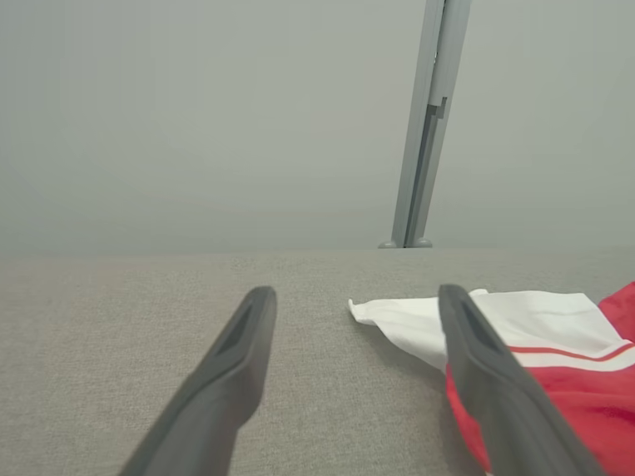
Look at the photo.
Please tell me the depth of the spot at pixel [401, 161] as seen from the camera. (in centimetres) 71.4 centimetres
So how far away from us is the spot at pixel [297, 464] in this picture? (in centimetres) 20.5 centimetres
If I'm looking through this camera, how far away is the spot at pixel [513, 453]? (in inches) 2.3 inches
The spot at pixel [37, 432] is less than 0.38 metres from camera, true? yes
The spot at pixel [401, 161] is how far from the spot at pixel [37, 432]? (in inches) 24.4 inches
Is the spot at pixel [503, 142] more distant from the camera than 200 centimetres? no
